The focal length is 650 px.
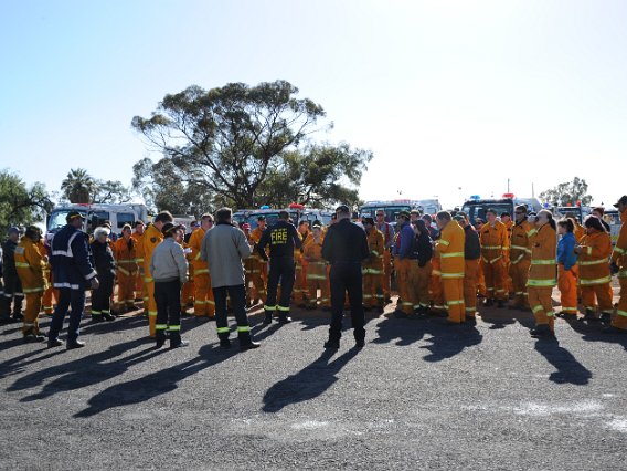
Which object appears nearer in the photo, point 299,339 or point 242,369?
point 242,369

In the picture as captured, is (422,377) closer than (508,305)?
Yes

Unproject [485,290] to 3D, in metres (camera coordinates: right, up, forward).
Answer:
(3.84, -1.22, 14.59)

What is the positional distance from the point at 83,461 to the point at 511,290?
1313cm

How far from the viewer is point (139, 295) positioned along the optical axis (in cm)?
1635

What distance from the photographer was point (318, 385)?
6.97 m

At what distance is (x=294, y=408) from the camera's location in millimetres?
6056

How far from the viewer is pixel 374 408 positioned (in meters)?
6.01

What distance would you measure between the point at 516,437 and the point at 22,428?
4136 mm

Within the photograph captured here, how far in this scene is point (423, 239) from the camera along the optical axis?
12.0 m

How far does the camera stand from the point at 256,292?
48.2 feet

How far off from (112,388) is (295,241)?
223 inches

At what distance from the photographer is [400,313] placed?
41.7 feet

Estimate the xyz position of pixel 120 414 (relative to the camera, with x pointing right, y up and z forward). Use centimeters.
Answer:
(-178, -165, 597)

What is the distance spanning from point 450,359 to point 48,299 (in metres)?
9.68

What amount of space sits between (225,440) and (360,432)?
1092mm

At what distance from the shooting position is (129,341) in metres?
10.3

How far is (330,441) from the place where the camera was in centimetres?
508

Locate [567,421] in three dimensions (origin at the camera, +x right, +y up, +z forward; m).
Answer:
(2.14, -1.56, 5.49)

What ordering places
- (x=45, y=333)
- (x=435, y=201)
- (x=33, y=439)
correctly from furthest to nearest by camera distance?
(x=435, y=201)
(x=45, y=333)
(x=33, y=439)

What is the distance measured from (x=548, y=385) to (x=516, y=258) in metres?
6.80

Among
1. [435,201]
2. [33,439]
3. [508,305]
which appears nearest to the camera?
[33,439]

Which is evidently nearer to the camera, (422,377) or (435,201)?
(422,377)
